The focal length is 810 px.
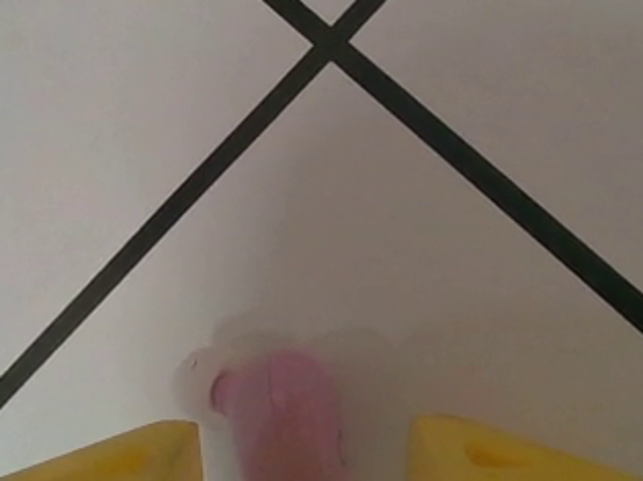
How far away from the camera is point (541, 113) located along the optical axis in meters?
0.116

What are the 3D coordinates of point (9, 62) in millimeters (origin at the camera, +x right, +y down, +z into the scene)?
(-56, -32, 140)

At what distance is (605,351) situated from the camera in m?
0.109

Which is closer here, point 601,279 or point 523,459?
point 523,459

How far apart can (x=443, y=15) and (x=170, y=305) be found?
0.200 ft

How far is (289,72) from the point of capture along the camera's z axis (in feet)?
0.414

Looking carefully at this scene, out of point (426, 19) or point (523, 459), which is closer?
point (523, 459)

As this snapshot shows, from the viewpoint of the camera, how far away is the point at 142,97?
13.2 centimetres

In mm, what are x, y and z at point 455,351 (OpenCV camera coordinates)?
(18, 15, 114)

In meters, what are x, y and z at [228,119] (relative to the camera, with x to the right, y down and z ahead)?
(-0.015, -0.019, 0.128)

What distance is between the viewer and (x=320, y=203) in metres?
0.122

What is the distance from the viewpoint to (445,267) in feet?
0.380

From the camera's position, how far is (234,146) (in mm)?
127

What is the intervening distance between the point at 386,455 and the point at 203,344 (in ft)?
0.102

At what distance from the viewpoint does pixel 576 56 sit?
116mm

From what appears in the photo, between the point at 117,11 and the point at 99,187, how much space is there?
31 millimetres

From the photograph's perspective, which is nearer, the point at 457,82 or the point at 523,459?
the point at 523,459

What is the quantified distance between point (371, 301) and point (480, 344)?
0.016 m

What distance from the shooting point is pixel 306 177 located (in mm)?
123

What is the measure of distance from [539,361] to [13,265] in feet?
0.276

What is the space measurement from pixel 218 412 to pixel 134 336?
18 millimetres
